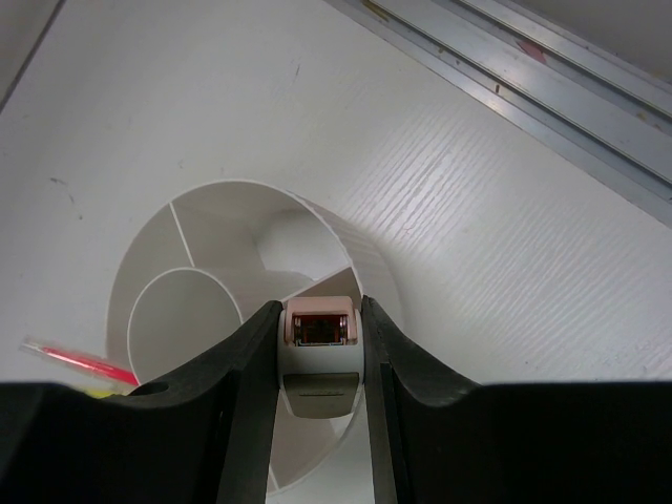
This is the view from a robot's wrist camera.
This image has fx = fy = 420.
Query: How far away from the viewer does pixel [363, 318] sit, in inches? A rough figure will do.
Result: ~5 inches
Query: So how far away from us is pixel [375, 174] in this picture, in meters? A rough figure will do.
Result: ~0.27 meters
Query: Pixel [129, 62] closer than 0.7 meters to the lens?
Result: Yes
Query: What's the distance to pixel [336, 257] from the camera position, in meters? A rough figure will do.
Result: ~0.27 meters
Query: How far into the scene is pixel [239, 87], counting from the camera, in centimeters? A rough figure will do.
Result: ~32 centimeters
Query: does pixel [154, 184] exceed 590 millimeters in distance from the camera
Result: No
